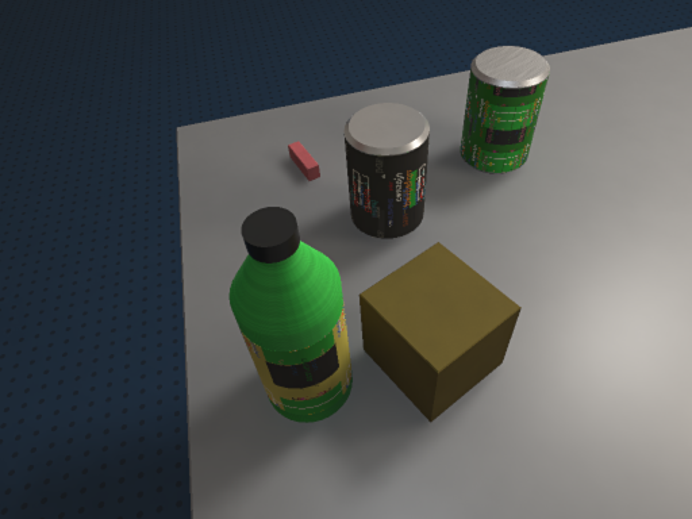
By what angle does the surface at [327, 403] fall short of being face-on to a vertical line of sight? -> 90 degrees
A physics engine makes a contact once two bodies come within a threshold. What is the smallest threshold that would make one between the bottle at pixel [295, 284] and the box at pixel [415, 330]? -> 1.6 centimeters
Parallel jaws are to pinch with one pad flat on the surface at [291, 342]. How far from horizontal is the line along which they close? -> 0 degrees
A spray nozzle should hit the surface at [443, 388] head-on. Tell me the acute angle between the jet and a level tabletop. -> 0 degrees
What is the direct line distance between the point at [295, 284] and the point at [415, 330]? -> 9.9 centimeters
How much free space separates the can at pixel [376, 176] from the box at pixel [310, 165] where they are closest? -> 5.9 centimeters
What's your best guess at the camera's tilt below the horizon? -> 50 degrees
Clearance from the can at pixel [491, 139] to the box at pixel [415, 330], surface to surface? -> 18.0 centimeters
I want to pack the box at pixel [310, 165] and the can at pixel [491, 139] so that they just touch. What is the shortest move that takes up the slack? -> 15.9 centimeters
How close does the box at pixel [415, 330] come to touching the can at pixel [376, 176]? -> 7.8 centimeters
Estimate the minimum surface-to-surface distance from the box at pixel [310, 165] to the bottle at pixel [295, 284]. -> 20.6 centimeters
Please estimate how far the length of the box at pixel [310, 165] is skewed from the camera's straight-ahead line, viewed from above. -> 24 degrees
